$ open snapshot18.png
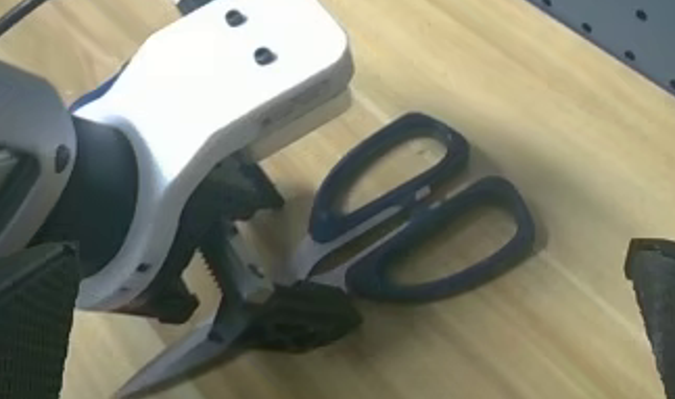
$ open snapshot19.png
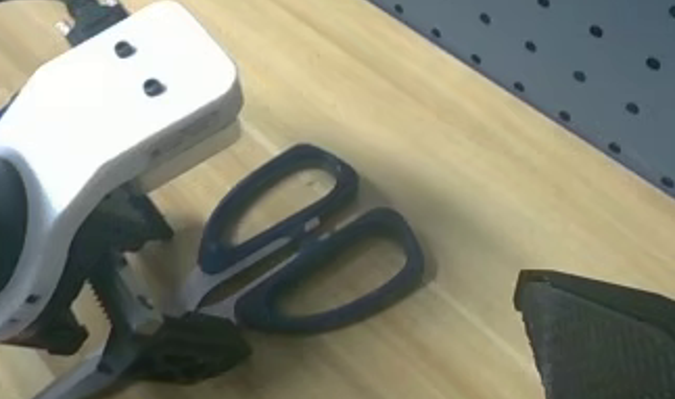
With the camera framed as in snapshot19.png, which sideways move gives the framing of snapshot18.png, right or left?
left
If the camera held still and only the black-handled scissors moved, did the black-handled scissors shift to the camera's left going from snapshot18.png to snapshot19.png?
yes
